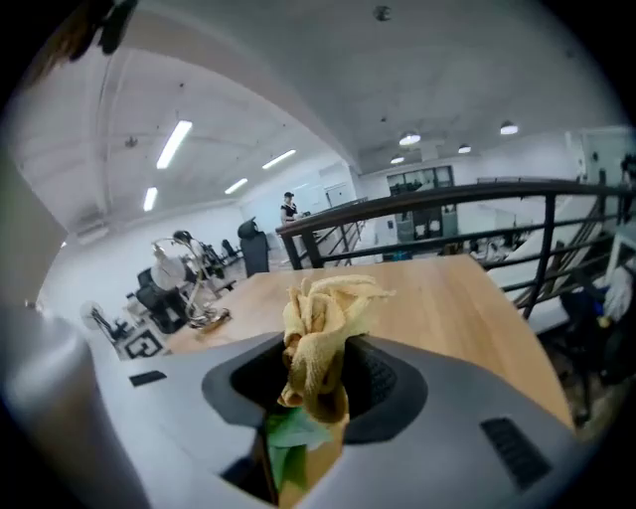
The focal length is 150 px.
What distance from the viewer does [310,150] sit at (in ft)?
13.762

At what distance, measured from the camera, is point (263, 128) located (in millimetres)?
3046

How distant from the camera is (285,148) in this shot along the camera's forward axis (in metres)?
4.258

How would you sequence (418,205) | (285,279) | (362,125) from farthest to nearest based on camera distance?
(362,125), (285,279), (418,205)

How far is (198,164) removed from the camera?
329.1 centimetres

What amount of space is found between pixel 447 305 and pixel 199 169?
19.533 feet

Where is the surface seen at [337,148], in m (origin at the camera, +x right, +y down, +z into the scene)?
(0.374, -2.138, 2.544)

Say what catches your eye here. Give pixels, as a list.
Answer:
- green leaf (287, 437)
- cloth (321, 334)

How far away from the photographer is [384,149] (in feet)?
16.345

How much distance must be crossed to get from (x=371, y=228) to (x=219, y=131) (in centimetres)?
455.4

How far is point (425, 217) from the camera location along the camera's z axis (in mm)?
6193

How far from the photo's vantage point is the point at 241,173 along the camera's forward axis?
16.386 ft

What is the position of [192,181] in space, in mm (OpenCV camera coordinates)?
(-4376, -2671, 3987)

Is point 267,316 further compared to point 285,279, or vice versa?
point 285,279

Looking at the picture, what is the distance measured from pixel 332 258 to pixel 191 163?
5052 mm

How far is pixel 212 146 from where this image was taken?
2851 mm

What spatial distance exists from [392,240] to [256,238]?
723.4 centimetres
